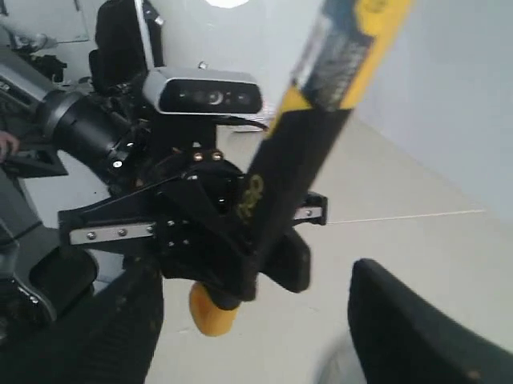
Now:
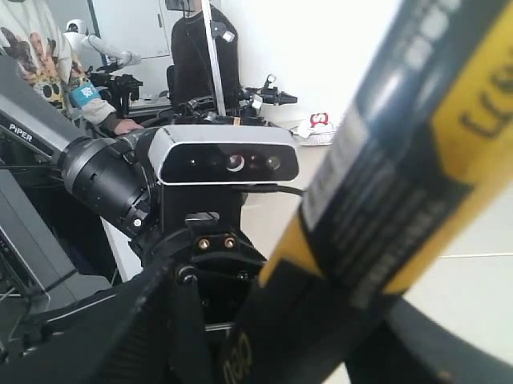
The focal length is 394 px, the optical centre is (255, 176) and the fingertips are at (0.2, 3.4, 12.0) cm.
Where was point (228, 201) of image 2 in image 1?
[206, 132]
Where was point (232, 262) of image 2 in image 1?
[220, 171]
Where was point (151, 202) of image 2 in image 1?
[135, 141]
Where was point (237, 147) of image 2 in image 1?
[216, 84]
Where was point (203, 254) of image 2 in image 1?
[201, 163]
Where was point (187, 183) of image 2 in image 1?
[178, 113]
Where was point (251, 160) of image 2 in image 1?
[226, 95]
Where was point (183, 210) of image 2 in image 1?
[168, 143]
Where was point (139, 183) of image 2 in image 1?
[117, 129]
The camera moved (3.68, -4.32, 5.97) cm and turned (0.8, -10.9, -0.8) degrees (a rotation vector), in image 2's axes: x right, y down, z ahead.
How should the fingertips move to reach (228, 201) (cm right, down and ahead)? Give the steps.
In image 1: (206, 132)
Lens distortion: small
Without the rotation = (206, 132) rotated by (-0.8, 10.9, 0.8) degrees = (282, 138)
Disparity in y = 138 − 201 = -63 px
Pixels from centre = 138 − 176 = -38 px
Depth = (focal length × move down − pixels from centre × move ahead) / disparity = (394 × (-4.32) − (-38) × 5.97) / (-63) = (-1702.08 − (-226.86)) / (-63) = -1475.22 / (-63) = 23.4 cm
Right of the camera = (x − centre x) × depth / focal length = (228 − 255) × 23.4 / 394 = -1.6 cm
Down from the camera = (y − centre y) × depth / focal length = (201 − 176) × 23.4 / 394 = 1.5 cm
Offset = (right, down, depth) − fingertips = (-1.6, 1.5, 23.4) − (0.2, 3.4, 12.0) = (-1.8, -1.9, 11.4) cm
If I closed now, would that point be between the fingertips? no
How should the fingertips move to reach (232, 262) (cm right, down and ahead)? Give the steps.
In image 1: (220, 171)
Lens distortion: small
Without the rotation = (220, 171) rotated by (-0.8, 10.9, 0.8) degrees = (295, 177)
Disparity in y = 177 − 262 = -85 px
Pixels from centre = 177 − 176 = 1 px
Depth = (focal length × move down − pixels from centre × move ahead) / disparity = (394 × (-4.32) − 1 × 5.97) / (-85) = (-1702.08 − 5.97) / (-85) = -1708.05 / (-85) = 20.1 cm
Right of the camera = (x − centre x) × depth / focal length = (232 − 255) × 20.1 / 394 = -1.2 cm
Down from the camera = (y − centre y) × depth / focal length = (262 − 176) × 20.1 / 394 = 4.4 cm
Offset = (right, down, depth) − fingertips = (-1.2, 4.4, 20.1) − (0.2, 3.4, 12.0) = (-1.4, 1.0, 8.1) cm
If I closed now, would that point be between the fingertips? no
